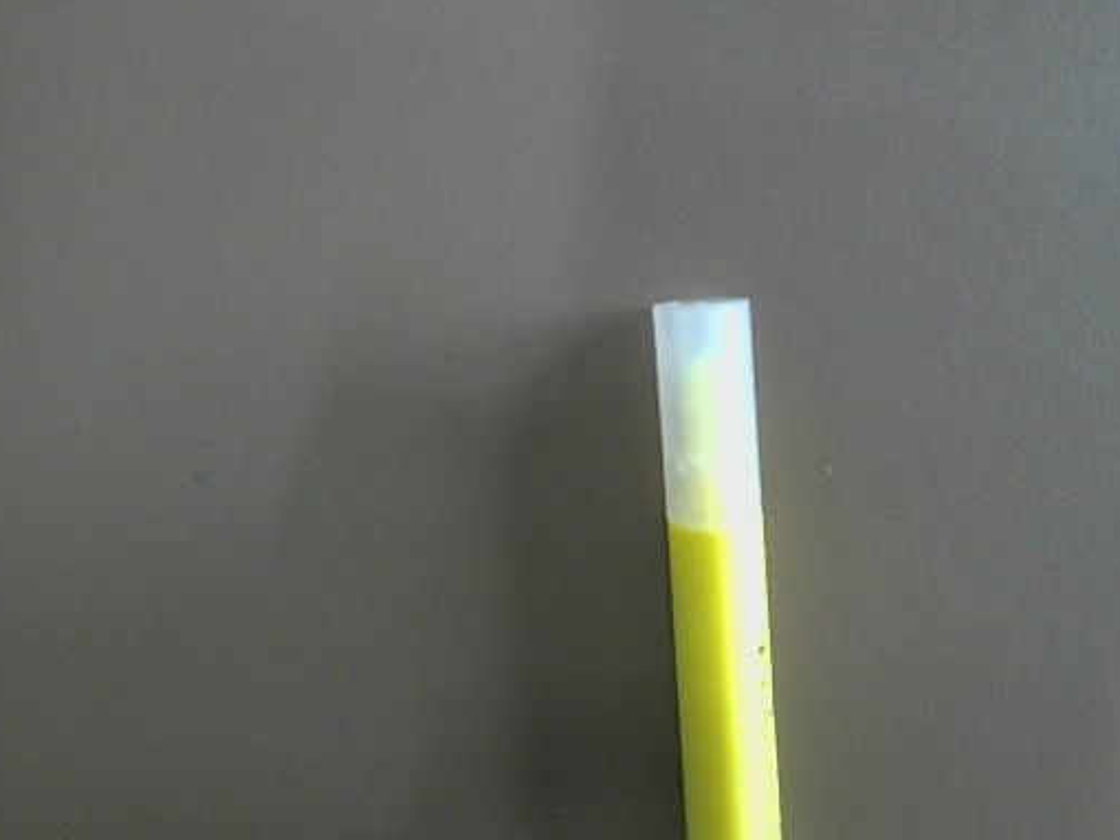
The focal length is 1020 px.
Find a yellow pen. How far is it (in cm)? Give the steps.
Position in the image: (703, 335)
Endpoints: (671, 573), (763, 568)
Span in pixels = √((763 − 671)² + (573 − 568)²) = 92 px
Physical span ≈ 1.5 cm
Depth = focal length × physical span ÷ span in pixels = 1020 × 1.5 ÷ 92 = 16.6 cm
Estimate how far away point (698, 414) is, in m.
0.159
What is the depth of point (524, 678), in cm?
17.4
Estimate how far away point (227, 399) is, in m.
0.171
